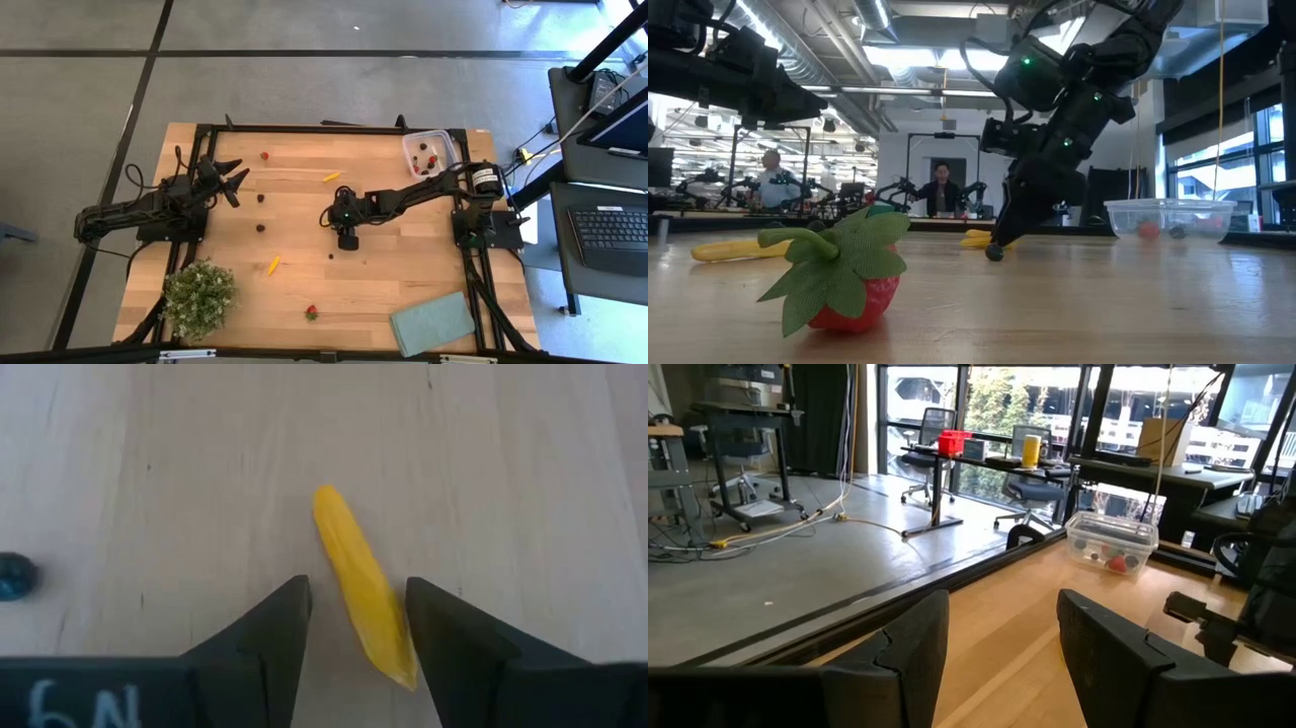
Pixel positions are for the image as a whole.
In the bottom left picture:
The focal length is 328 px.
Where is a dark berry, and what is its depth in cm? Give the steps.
Position in the image: (16, 577)
Edges: (19, 554), (19, 597)
Size in pixels = 597 − 554 = 43 px
Real size ≈ 1.3 cm
Depth = focal length × real size / size in pixels = 328 × 1.3 / 43 = 9.9 cm
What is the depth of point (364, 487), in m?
0.11
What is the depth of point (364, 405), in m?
0.12
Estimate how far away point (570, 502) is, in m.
0.12
